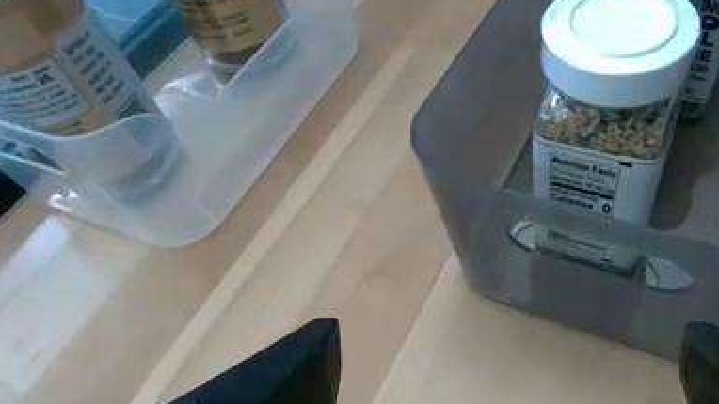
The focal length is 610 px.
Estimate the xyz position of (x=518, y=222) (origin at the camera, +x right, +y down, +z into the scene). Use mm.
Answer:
(51, 6, 189)

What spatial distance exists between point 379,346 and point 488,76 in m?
0.119

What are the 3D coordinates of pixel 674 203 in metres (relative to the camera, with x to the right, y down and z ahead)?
(0.139, 0.000, 0.254)

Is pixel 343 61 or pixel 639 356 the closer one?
pixel 639 356

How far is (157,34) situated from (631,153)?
32.7 cm

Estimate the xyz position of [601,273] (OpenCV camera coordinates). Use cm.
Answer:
(7.8, 2.3, 18.7)

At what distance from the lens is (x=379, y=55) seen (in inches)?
14.63

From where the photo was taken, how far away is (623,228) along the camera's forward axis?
0.164 m

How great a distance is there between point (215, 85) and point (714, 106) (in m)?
0.280

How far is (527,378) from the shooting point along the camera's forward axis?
221mm

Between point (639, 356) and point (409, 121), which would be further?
point (409, 121)

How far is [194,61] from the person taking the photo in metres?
0.407

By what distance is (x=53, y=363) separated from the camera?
27.8cm

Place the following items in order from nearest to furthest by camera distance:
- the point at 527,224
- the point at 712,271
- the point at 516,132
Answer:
the point at 712,271, the point at 527,224, the point at 516,132

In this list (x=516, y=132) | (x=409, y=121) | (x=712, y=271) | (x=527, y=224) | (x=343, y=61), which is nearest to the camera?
(x=712, y=271)

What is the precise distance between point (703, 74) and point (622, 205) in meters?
0.103

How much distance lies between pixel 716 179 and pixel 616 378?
11.0 centimetres

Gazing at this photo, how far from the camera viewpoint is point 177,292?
0.947 ft

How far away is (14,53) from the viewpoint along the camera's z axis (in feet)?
0.869

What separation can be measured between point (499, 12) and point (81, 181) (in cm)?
19.2

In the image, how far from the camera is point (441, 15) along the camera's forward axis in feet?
1.267

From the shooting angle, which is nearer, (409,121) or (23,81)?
(23,81)

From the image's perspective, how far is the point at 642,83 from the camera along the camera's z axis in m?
0.166
